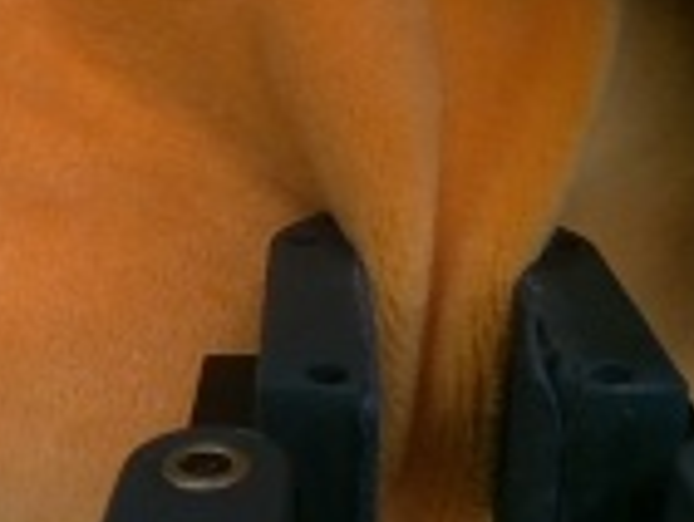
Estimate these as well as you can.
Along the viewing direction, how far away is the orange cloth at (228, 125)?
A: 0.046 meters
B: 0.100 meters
B
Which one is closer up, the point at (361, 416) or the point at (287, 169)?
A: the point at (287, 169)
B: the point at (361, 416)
B
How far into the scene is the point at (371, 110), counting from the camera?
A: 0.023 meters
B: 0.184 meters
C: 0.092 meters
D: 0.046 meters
C
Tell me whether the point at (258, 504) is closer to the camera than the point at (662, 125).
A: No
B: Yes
B
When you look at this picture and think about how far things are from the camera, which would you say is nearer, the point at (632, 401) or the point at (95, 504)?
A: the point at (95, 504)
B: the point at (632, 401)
B
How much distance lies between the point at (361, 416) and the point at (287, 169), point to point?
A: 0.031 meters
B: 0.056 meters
A
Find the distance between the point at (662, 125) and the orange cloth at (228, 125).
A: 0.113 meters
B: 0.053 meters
B
